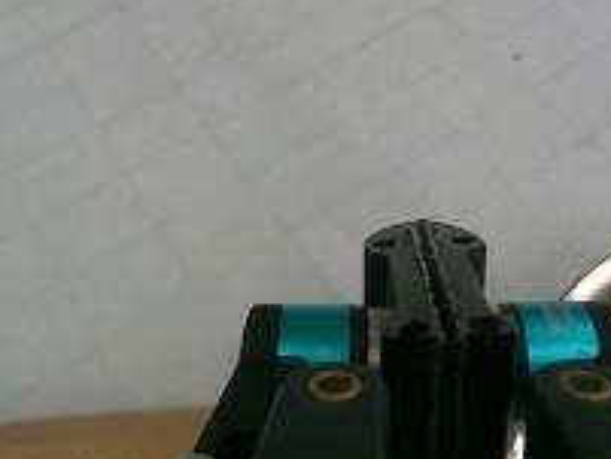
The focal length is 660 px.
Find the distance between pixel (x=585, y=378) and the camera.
6.7 centimetres.
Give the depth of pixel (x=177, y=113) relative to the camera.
17.5 centimetres.
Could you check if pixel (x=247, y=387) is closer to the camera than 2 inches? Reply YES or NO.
NO.
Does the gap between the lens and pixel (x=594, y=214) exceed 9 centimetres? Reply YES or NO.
YES.
